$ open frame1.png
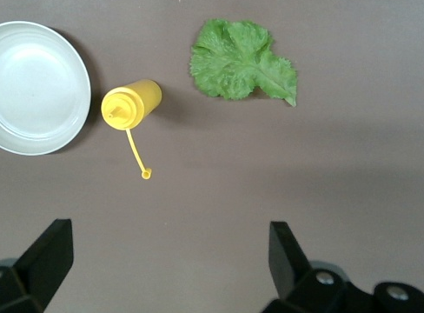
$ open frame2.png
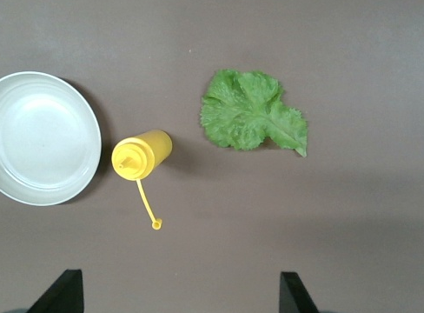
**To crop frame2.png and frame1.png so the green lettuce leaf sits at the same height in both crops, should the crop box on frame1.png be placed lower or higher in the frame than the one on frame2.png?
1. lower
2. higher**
2

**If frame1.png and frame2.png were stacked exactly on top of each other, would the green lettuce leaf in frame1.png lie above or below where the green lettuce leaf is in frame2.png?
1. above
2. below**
1

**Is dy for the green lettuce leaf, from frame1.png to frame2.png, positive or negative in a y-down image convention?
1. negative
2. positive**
2

